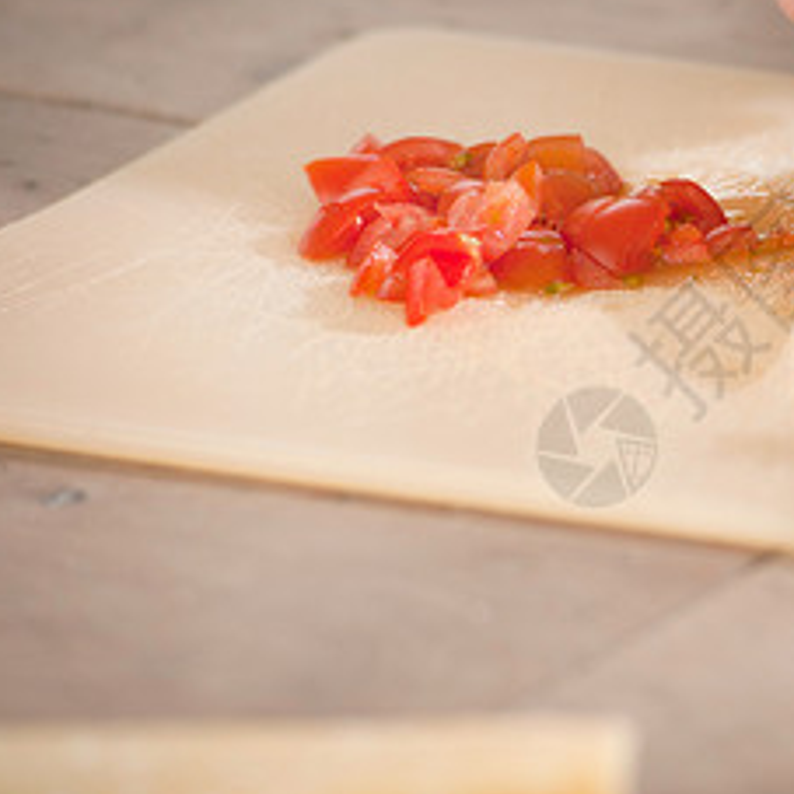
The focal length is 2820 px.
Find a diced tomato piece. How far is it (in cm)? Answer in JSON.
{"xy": [355, 176], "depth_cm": 60.8}
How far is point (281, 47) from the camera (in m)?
0.725
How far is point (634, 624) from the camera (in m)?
0.475
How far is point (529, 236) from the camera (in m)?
0.579
